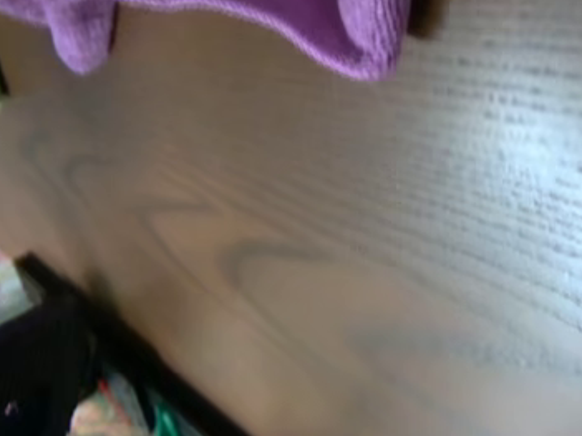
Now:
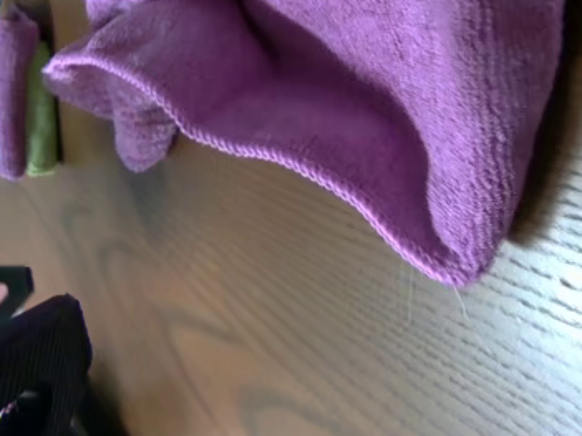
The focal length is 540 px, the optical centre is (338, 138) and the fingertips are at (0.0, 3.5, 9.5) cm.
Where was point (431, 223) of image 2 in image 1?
[344, 30]
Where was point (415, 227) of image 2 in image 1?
[331, 36]
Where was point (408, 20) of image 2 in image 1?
out of view
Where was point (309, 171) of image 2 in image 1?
[233, 10]
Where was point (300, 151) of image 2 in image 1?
out of view
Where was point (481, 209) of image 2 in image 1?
[380, 0]
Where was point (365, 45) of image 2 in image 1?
out of view
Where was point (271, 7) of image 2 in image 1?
out of view
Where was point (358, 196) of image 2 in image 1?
[279, 19]
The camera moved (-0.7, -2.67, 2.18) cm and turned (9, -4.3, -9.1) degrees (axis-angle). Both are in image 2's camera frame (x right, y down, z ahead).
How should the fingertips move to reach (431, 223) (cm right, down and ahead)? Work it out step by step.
Same point in image 1: (344, 30)
Lens distortion: small
Corrected for the turn = (344, 30) rotated by (-9, 4.3, 9.1) degrees = (394, 121)
Shift in y = 121 - 223 = -102 px
Pixels from centre = 121 - 138 = -17 px
Depth = (focal length × move down - pixels from centre × move ahead) / shift = (540 × (-2.67) - (-17) × 2.18) / (-102) = (-1441.8 - (-37.06)) / (-102) = -1404.74 / (-102) = 13.8 cm
Right of the camera = (x - centre x) × depth / focal length = (431 - 338) × 13.8 / 540 = 2.4 cm
Down from the camera = (y - centre y) × depth / focal length = (223 - 138) × 13.8 / 540 = 2.2 cm
Offset = (right, down, depth) - fingertips = (2.4, 2.2, 13.8) - (0.0, 3.5, 9.5) = (2.4, -1.3, 4.3) cm
Between the fingers? no
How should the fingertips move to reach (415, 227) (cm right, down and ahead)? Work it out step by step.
Same point in image 1: (331, 36)
Lens distortion: small
Corrected for the turn = (331, 36) rotated by (-9, 4.3, 9.1) degrees = (381, 125)
Shift in y = 125 - 227 = -102 px
Pixels from centre = 125 - 138 = -13 px
Depth = (focal length × move down - pixels from centre × move ahead) / shift = (540 × (-2.67) - (-13) × 2.18) / (-102) = (-1441.8 - (-28.34)) / (-102) = -1413.46 / (-102) = 13.9 cm
Right of the camera = (x - centre x) × depth / focal length = (415 - 338) × 13.9 / 540 = 2.0 cm
Down from the camera = (y - centre y) × depth / focal length = (227 - 138) × 13.9 / 540 = 2.3 cm
Offset = (right, down, depth) - fingertips = (2.0, 2.3, 13.9) - (0.0, 3.5, 9.5) = (2.0, -1.2, 4.4) cm
Between the fingers? no
